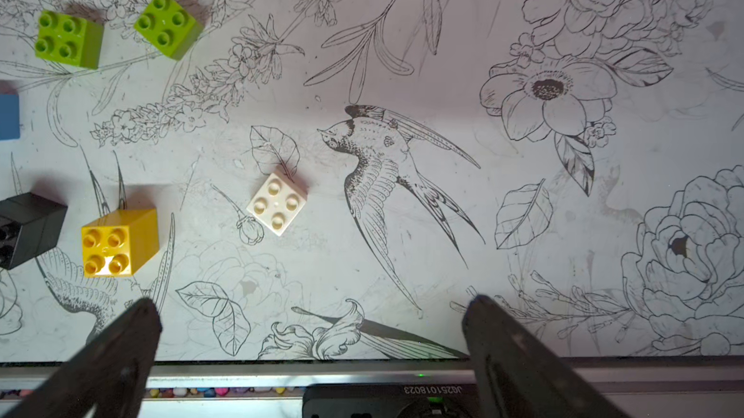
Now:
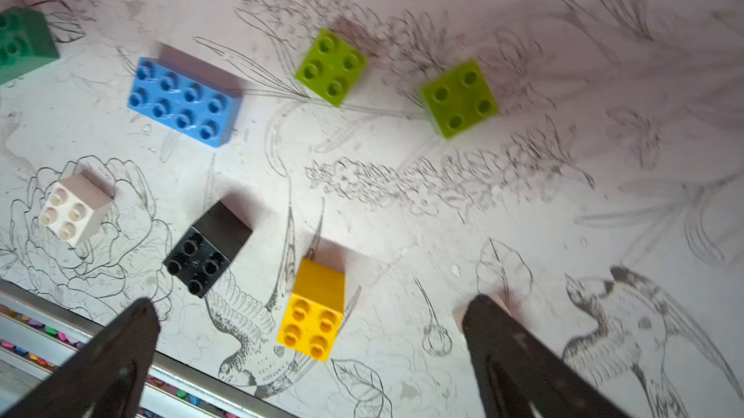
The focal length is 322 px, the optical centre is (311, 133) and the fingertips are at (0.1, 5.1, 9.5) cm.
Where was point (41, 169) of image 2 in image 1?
out of view
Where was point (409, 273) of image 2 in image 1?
[205, 183]
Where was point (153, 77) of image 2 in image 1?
out of view
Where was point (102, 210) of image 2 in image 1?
out of view
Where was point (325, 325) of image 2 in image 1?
[114, 240]
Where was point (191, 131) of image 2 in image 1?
out of view
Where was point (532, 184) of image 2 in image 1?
[262, 70]
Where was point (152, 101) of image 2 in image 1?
out of view
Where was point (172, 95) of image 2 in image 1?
out of view
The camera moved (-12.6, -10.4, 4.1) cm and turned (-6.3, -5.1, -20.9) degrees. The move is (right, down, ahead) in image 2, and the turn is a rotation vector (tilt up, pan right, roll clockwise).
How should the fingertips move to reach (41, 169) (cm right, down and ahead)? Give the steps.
In image 1: out of view, so can't triangulate
Depth by eye ≈ 23.8 cm
Right of the camera ≈ -20.0 cm
Down from the camera ≈ 2.5 cm
From the fingertips = (right, down, depth) - fingertips = (-20.0, 2.5, 23.8) - (0.1, 5.1, 9.5) = (-20.1, -2.6, 14.3) cm
Would the fingertips close on that exact spot? no
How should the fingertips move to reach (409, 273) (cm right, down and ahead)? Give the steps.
In image 1: (205, 183)
Lens distortion: small
Without the rotation = (205, 183) rotated by (6.3, 5.1, 20.9) degrees = (232, 113)
Disparity in x = 232 - 409 = -177 px
Pixels from centre = 232 - 311 = -79 px
Depth = (focal length · move right - pixels from centre · move ahead) / disparity = (322 · (-12.6) - (-79) · 4.1) / (-177) = (-4057.2 - (-323.9)) / (-177) = -3733.3 / (-177) = 21.1 cm
Right of the camera ≈ 6.4 cm
Down from the camera ≈ 8.6 cm
From the fingertips = (right, down, depth) - fingertips = (6.4, 8.6, 21.1) - (0.1, 5.1, 9.5) = (6.3, 3.5, 11.6) cm
Would the fingertips close on that exact spot? no
